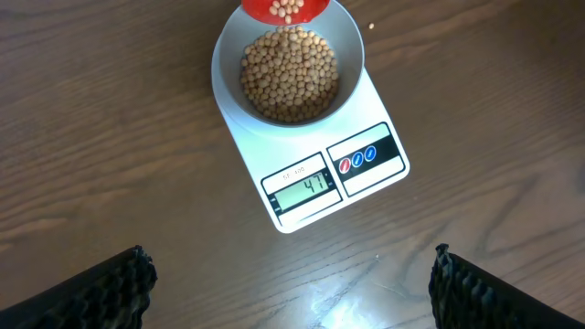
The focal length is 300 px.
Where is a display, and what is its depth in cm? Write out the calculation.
Position in the image: (305, 188)
Endpoints: (277, 202), (323, 180)
Size in the image = sqrt((323 - 277)**2 + (202 - 180)**2) = 51 px
Real size ~ 5.1 cm
Distance = focal length * real size / size in the image = 300 * 5.1 / 51 = 30.0 cm
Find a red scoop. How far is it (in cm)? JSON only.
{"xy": [271, 18], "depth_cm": 21.3}
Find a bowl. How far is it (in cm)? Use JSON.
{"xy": [334, 26], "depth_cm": 26.5}
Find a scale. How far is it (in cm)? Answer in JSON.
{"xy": [322, 163], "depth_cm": 29.9}
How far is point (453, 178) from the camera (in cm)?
32.2
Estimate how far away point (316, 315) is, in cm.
30.9
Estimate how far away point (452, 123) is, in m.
0.326
